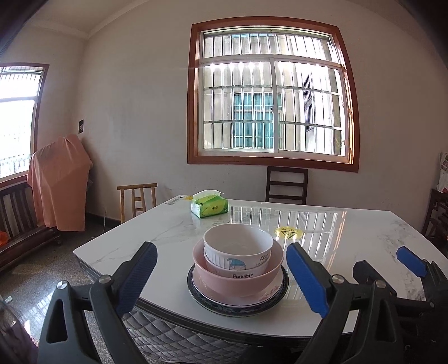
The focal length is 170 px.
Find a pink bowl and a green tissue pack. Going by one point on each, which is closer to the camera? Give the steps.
Pink bowl: pixel (224, 286), depth ≈ 21.8 cm
Green tissue pack: pixel (207, 202), depth ≈ 68.9 cm
Compare the depths: 21.8 < 68.9
Closer to the camera: pink bowl
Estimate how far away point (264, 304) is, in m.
0.23
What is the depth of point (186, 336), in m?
0.34
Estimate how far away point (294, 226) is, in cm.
58.1
